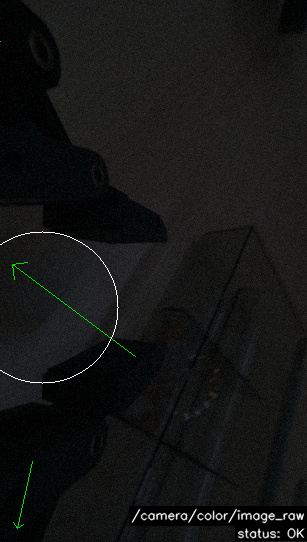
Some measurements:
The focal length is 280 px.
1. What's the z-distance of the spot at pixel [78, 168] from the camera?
About 6.2 centimeters.
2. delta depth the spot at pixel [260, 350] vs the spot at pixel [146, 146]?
About 7.2 centimeters.
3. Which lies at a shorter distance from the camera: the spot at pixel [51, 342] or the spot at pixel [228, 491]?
The spot at pixel [51, 342].
